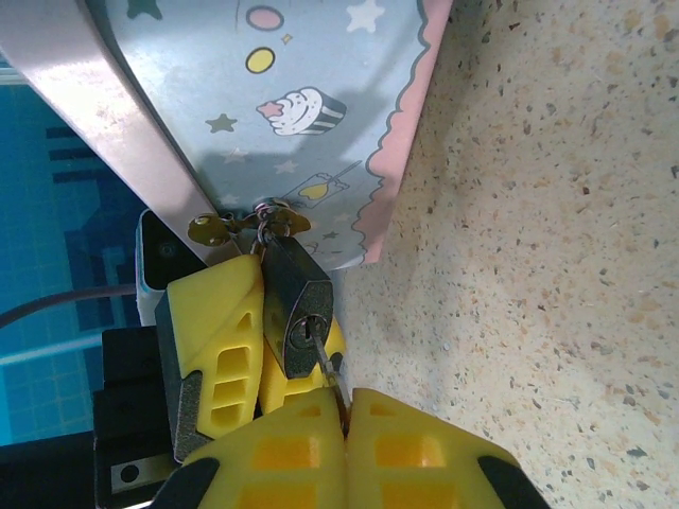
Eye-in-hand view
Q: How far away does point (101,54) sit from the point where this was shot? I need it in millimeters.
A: It's roughly 71 millimeters from the lens.
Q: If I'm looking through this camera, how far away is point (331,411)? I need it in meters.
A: Point (331,411) sits about 0.079 meters away.
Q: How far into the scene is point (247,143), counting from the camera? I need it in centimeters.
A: 10.2 centimeters from the camera.
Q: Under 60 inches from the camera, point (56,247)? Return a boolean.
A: true
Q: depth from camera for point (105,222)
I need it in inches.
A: 28.9 inches, roughly.
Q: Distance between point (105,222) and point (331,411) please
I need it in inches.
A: Looks like 30.8 inches.
